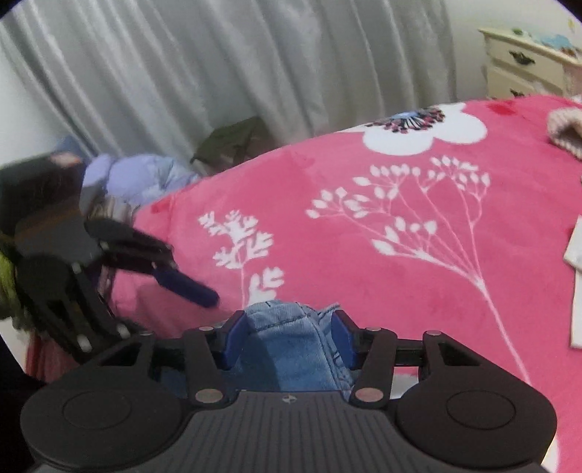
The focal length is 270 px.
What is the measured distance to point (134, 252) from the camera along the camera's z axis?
0.20 meters

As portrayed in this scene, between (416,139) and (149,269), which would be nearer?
(149,269)

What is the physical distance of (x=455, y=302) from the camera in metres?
0.18

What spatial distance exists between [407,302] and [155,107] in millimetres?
1378

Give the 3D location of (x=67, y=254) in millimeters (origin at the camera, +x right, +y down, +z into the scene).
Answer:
(-166, 11, 154)

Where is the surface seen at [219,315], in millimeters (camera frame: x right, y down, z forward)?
(-68, 75, 249)

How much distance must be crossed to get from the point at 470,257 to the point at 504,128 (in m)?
0.27

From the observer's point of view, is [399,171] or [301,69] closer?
[399,171]

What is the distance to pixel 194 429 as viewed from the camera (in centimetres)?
4.1

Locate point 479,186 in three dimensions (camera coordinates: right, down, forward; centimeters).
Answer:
(20.7, -5.8, 24.7)

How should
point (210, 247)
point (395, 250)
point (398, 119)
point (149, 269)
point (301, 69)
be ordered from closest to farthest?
1. point (149, 269)
2. point (395, 250)
3. point (210, 247)
4. point (398, 119)
5. point (301, 69)

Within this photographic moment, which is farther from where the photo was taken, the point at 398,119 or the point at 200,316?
the point at 398,119

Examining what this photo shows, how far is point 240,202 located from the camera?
0.36 meters

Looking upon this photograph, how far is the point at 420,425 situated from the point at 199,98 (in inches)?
55.53

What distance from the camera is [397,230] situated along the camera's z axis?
0.24 meters

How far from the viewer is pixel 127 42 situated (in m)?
0.86

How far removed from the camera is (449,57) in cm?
92.3

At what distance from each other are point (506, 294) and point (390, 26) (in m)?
1.17

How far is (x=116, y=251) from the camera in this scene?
0.620 ft

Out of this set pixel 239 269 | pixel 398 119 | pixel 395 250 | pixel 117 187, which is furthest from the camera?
pixel 117 187

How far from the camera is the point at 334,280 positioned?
0.767 feet

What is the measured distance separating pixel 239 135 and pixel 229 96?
0.21 m

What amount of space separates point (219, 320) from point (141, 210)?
12.86 inches
